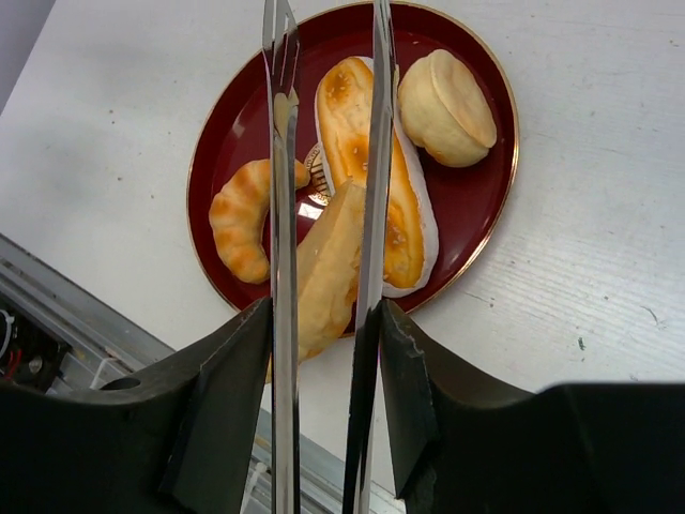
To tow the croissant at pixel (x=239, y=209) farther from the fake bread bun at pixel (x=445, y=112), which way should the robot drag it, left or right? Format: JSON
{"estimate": "left"}
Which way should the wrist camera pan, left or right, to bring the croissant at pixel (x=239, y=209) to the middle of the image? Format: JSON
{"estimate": "left"}
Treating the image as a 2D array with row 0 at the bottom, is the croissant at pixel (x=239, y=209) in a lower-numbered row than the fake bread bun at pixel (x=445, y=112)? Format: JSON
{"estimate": "yes"}
